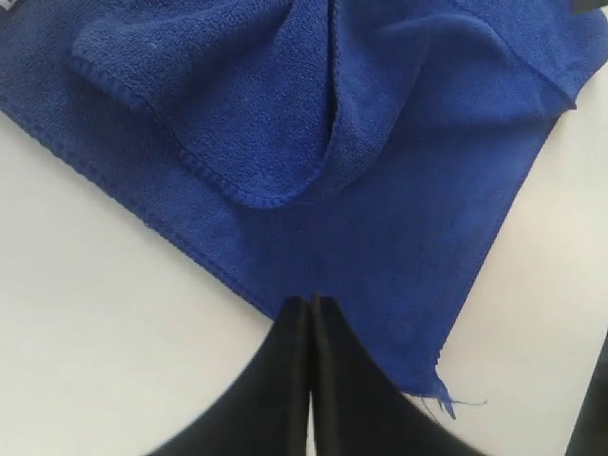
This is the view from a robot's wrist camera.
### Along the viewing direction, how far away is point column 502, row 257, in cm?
30.8 cm

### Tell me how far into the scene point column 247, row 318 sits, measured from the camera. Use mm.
223 mm

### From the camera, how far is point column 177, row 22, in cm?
19.8 cm

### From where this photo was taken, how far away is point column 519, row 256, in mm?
316 mm

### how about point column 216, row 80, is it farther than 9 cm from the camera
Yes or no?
Yes

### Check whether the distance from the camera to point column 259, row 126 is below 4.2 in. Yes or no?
No

